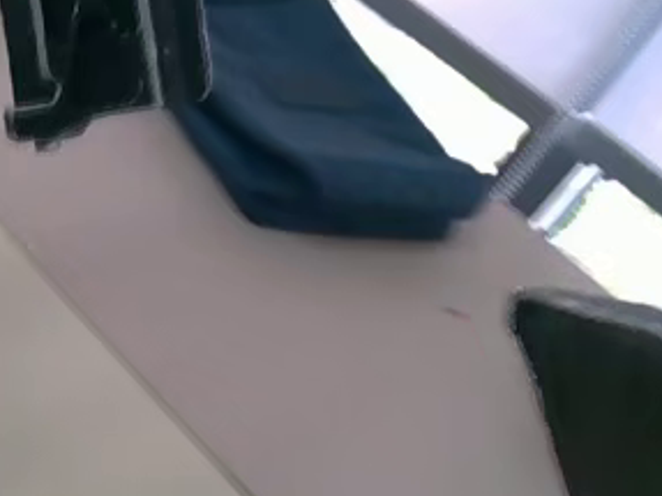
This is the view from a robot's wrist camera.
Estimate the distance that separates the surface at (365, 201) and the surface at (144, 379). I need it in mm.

196 mm

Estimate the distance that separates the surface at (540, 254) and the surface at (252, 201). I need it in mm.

265 mm

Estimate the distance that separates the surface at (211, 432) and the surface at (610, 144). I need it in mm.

570 mm

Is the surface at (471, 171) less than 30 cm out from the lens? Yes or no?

no

